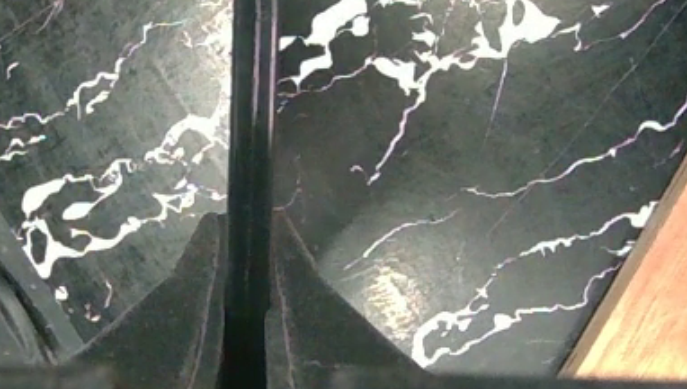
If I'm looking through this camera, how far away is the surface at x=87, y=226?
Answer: Approximately 13.6 inches.
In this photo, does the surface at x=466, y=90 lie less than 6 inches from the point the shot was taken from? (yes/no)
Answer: no
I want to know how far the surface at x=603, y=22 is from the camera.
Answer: Its depth is about 11.7 inches.
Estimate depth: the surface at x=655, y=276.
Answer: It's 12.3 inches away.
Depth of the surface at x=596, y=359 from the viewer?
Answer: 12.8 inches.
